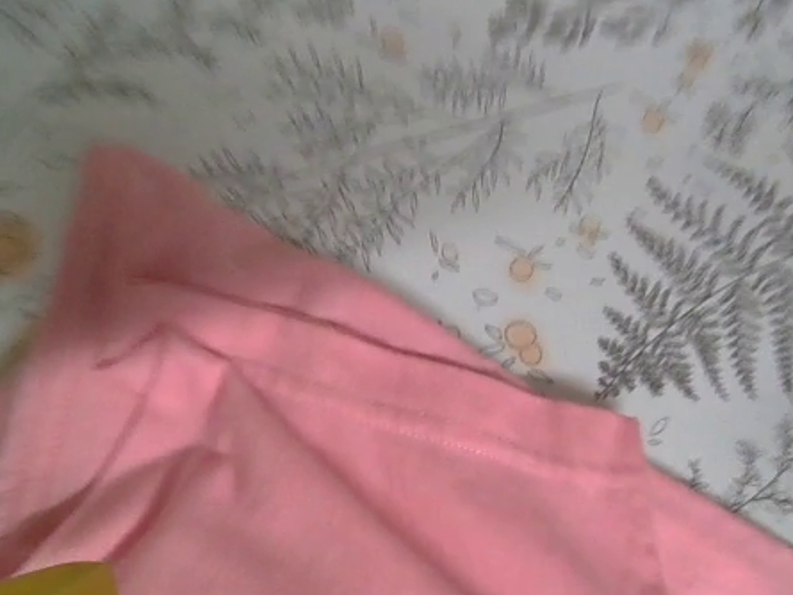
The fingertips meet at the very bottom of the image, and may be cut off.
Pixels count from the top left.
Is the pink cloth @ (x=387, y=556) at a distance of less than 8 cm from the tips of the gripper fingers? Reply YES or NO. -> NO
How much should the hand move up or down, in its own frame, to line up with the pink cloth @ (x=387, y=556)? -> down by 7.2 cm
